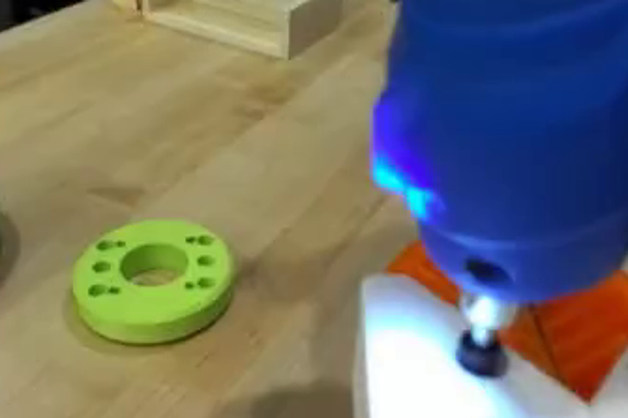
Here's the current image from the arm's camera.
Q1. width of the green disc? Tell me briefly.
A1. I'd say 8.5 cm.

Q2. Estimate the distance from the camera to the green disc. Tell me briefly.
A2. Roughly 40.5 cm.

